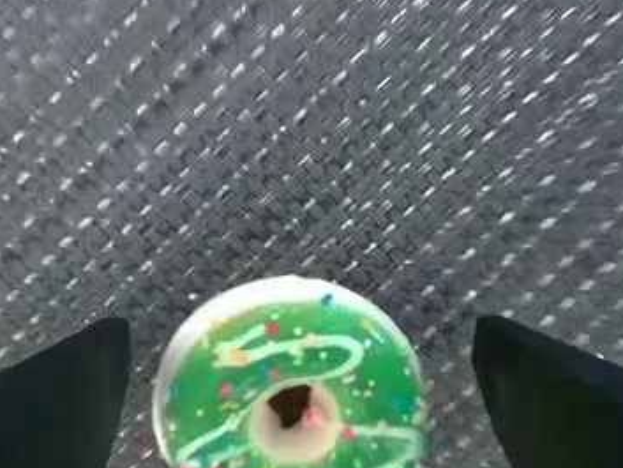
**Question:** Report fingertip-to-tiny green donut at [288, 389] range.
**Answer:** 1.5 centimetres

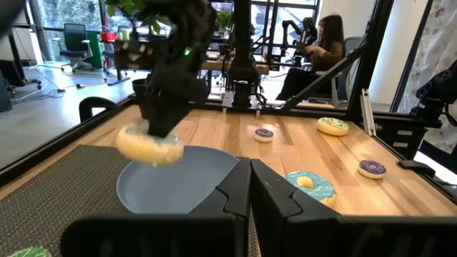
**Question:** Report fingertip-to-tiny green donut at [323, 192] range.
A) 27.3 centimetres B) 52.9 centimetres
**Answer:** A)

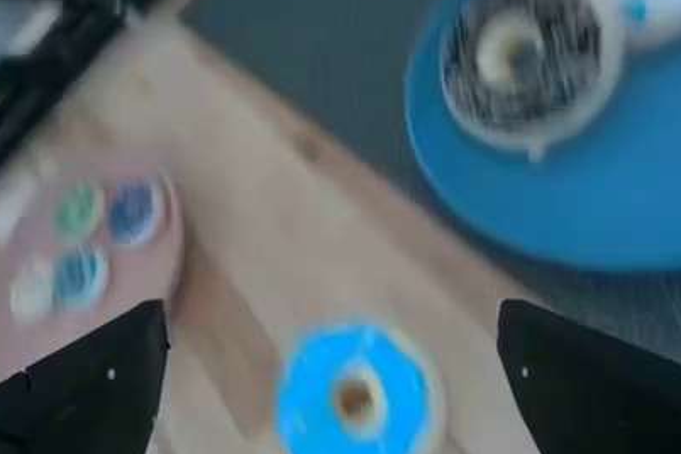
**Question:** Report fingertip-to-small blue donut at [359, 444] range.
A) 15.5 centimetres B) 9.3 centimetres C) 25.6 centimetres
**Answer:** A)

